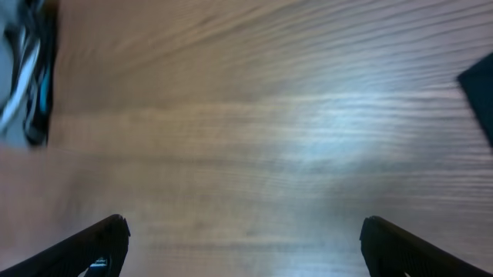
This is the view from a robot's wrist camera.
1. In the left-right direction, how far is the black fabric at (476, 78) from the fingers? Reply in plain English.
The left/right gap between the gripper fingers and the black fabric at (476, 78) measures 8.1 inches right.
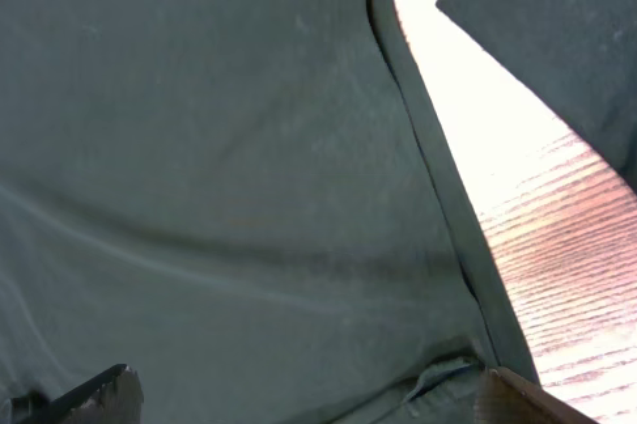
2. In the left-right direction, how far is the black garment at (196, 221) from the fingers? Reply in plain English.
The left/right gap between the gripper fingers and the black garment at (196, 221) measures 2.9 inches left.
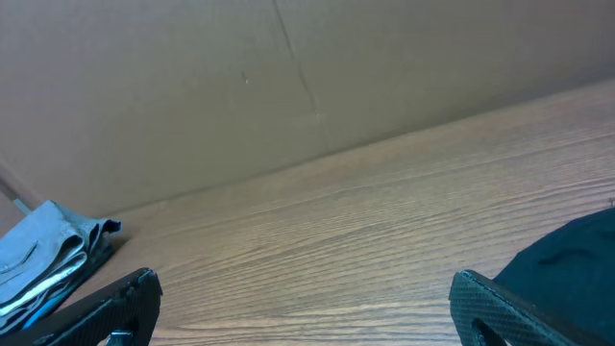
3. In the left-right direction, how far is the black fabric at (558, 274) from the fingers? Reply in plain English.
The left/right gap between the gripper fingers and the black fabric at (558, 274) measures 8.1 inches right.
